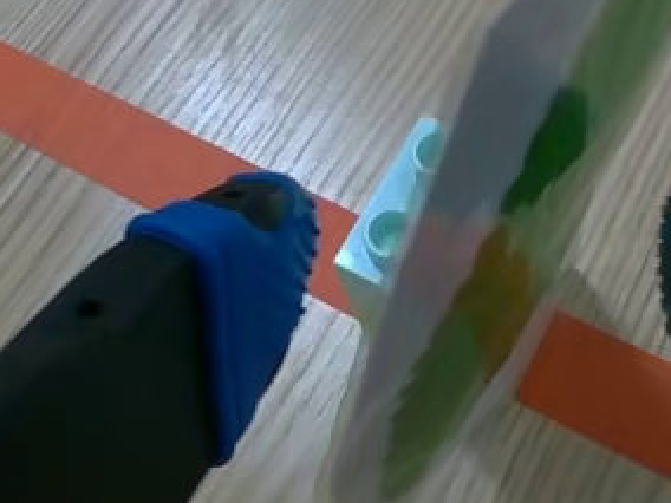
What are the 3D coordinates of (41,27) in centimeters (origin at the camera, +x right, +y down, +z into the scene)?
(-7.3, -5.6, 23.3)

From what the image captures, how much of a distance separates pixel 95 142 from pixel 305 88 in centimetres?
5.0

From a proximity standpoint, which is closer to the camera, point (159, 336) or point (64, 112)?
point (159, 336)

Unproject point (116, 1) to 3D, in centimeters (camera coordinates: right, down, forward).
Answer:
(-5.4, -6.3, 23.2)

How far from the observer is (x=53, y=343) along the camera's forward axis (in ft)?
0.309

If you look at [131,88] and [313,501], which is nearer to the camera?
[313,501]

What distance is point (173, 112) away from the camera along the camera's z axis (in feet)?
0.709

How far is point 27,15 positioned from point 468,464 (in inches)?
6.11

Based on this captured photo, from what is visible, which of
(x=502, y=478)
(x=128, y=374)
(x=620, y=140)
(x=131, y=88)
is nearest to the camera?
(x=128, y=374)

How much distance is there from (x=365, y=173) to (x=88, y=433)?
0.114m

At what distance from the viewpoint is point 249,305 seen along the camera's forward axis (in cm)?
12.3

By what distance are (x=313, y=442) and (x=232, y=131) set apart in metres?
0.073

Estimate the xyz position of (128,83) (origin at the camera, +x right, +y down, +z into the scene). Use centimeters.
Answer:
(-4.9, -4.0, 22.1)

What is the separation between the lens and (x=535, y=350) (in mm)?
177

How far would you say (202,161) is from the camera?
20.9 centimetres

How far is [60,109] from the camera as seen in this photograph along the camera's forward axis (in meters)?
0.221

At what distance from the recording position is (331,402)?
0.599ft

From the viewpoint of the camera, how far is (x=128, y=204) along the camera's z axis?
8.18 inches

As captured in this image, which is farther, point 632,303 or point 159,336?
point 632,303

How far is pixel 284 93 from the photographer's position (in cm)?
21.3

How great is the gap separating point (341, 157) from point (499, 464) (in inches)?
2.88

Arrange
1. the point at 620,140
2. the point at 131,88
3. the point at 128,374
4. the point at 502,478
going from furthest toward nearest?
1. the point at 131,88
2. the point at 620,140
3. the point at 502,478
4. the point at 128,374

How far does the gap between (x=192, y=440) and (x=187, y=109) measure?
11.1cm
